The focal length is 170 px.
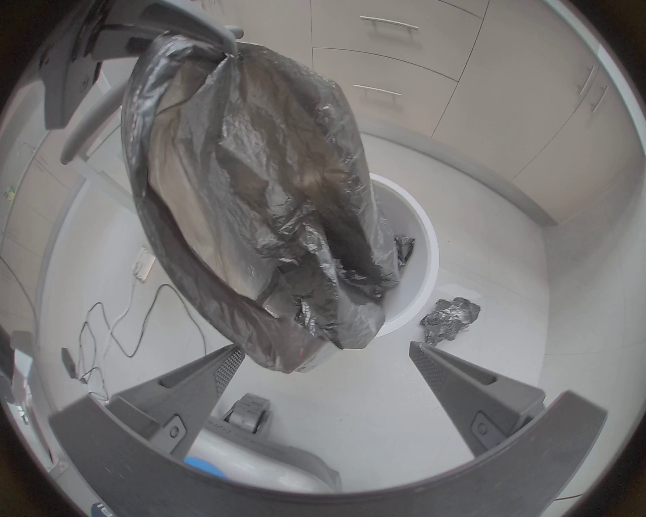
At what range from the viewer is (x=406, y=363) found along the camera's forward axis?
378mm

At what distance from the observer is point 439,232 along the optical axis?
487 mm

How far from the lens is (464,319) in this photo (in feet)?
1.092

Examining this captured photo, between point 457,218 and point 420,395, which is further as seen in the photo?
point 457,218

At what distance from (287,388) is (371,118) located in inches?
35.12

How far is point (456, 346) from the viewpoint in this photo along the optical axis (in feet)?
1.265

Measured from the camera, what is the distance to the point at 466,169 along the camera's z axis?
21.90 inches

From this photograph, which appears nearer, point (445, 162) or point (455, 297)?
point (455, 297)

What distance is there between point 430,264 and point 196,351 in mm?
569

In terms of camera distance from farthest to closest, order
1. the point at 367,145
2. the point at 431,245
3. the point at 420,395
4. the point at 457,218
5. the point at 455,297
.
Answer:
the point at 367,145 > the point at 457,218 > the point at 455,297 > the point at 420,395 > the point at 431,245

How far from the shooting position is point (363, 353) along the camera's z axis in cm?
38.7

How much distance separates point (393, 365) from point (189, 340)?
549 millimetres

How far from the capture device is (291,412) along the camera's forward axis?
0.335 m

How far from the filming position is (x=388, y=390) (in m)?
0.358

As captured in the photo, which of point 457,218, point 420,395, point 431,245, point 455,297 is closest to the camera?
point 431,245

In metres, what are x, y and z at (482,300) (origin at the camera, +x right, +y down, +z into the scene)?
(0.500, 0.128, 0.420)

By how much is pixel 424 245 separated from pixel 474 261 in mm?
430

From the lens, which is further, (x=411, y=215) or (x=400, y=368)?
(x=400, y=368)

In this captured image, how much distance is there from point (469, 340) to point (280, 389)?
541mm

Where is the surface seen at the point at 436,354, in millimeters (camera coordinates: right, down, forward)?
(57, 47, 71)

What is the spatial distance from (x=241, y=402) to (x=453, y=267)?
64.5 cm

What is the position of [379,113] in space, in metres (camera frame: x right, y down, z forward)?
(0.198, -0.513, 0.488)

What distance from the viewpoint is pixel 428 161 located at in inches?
23.07
